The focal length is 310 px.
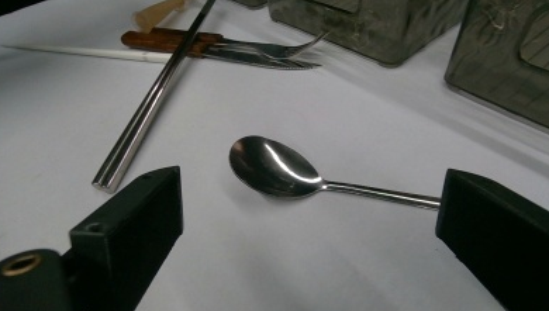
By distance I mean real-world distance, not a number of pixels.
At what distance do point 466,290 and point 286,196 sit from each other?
0.086 metres

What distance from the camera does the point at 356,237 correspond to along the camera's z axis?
5.51 inches

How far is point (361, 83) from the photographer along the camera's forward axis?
0.700ft

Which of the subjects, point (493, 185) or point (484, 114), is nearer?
point (493, 185)

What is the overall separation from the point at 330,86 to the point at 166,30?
0.183 meters

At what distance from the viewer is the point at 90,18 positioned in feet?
1.261

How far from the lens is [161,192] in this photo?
0.257ft

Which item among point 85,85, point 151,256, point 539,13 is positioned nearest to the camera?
point 151,256

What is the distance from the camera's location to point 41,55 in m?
0.334

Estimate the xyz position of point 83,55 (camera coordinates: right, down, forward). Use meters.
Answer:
(-0.198, -0.104, 0.319)

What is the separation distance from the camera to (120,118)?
0.234 m

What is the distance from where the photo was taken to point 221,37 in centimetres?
27.9

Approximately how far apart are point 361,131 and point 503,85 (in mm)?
85

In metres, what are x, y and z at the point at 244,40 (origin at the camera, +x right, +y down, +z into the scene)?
(-0.028, -0.106, 0.283)

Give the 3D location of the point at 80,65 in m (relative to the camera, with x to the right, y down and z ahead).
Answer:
(-0.192, -0.089, 0.305)

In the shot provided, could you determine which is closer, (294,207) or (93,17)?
(294,207)

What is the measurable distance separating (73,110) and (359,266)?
0.823ft

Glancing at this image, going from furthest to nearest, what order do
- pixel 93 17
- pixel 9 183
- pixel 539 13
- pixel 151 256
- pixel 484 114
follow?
1. pixel 93 17
2. pixel 9 183
3. pixel 484 114
4. pixel 539 13
5. pixel 151 256

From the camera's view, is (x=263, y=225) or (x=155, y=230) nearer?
(x=155, y=230)

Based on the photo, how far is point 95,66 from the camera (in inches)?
11.76

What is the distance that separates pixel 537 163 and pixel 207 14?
0.288m

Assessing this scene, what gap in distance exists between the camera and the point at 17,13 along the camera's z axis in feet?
1.446

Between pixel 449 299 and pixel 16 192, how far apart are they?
0.252m
